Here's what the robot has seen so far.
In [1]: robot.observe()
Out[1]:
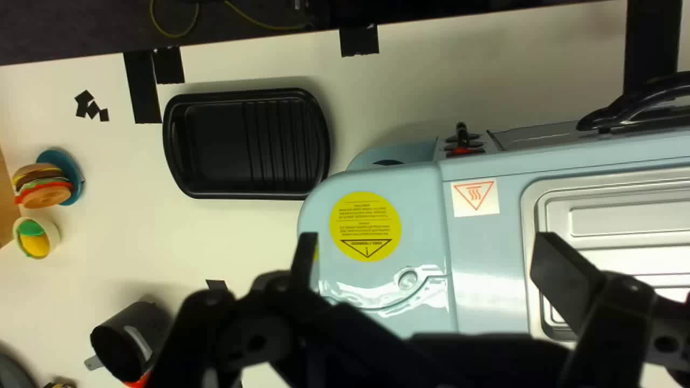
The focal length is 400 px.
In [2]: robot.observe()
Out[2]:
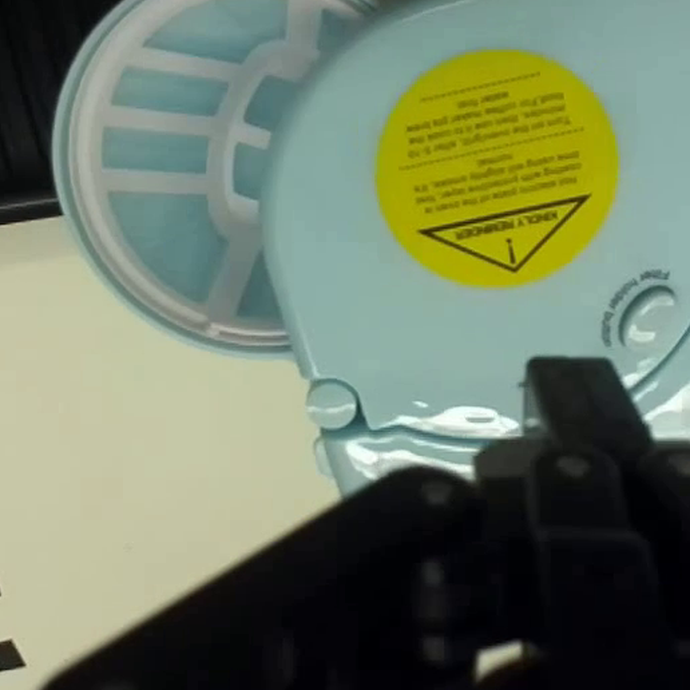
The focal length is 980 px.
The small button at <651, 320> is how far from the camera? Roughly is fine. The distance from the camera to the small button at <651, 320> is 276 mm.
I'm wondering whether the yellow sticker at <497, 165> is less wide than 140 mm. yes
